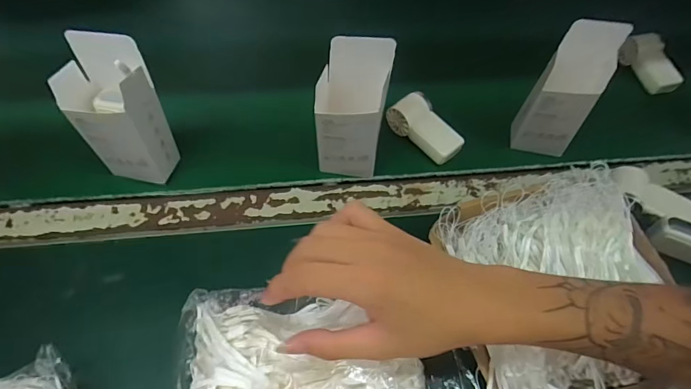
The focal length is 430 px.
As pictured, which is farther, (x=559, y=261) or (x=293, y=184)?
(x=293, y=184)

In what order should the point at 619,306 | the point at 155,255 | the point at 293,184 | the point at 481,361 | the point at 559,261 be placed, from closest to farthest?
the point at 619,306
the point at 481,361
the point at 559,261
the point at 155,255
the point at 293,184

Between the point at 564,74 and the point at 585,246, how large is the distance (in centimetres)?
17.3

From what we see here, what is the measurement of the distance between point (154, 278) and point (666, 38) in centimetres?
70.3

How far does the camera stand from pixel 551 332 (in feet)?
0.86

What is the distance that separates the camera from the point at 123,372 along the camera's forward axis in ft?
1.26

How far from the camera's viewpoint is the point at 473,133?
84.9 cm

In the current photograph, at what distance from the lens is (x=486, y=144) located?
0.83 m

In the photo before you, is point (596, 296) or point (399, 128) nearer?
point (596, 296)

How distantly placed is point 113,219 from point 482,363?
384 mm

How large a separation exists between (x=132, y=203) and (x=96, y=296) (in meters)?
0.10

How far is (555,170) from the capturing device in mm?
487

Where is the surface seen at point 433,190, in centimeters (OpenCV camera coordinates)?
(9.9, -0.4, 47.4)

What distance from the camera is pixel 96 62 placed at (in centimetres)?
41.5

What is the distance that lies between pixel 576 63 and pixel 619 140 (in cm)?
23.7

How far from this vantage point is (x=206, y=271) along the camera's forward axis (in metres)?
0.42

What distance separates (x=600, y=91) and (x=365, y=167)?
25.2 centimetres

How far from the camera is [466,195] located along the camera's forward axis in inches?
18.54

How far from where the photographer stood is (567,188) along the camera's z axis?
1.351ft

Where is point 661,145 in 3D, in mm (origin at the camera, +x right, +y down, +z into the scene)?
(419, -64, 551)

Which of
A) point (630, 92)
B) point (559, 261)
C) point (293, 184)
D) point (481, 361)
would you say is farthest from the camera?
point (630, 92)

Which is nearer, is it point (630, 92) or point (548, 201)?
point (548, 201)

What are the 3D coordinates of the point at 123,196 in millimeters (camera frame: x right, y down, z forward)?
(-243, 3, 479)
